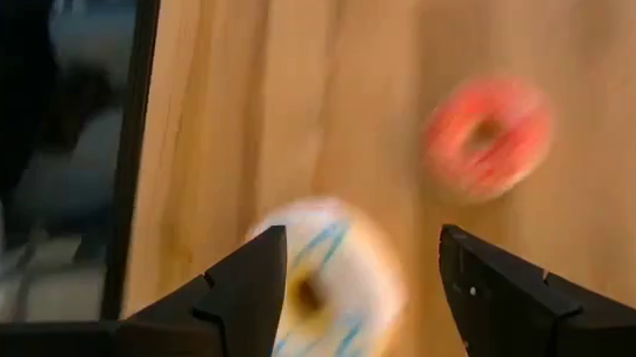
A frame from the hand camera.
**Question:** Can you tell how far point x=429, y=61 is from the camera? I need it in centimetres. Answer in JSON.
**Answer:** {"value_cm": 18.5}

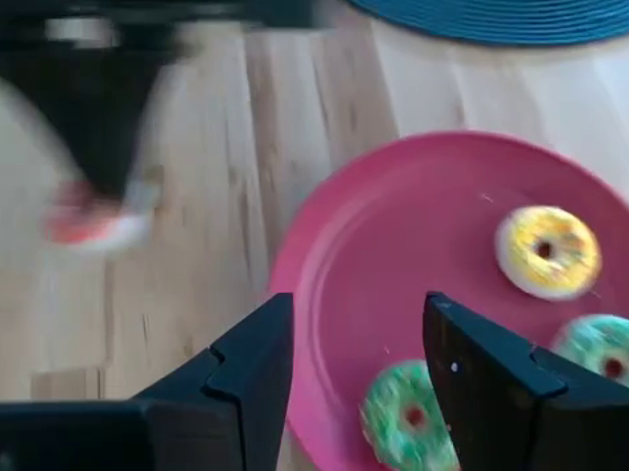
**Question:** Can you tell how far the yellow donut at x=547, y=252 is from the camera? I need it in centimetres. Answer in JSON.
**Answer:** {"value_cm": 21.3}

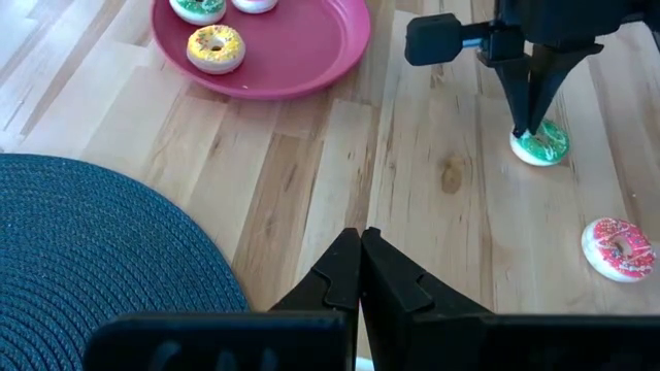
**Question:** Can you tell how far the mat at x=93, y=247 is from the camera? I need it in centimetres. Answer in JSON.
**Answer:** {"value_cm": 23.2}

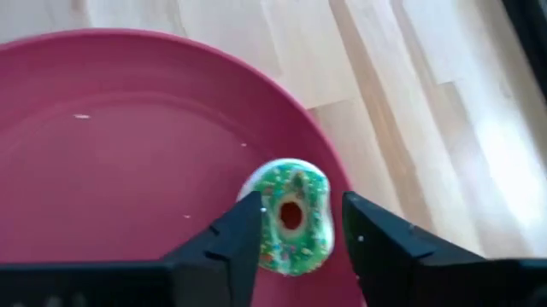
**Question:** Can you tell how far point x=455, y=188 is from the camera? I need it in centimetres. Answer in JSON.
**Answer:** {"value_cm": 16.2}

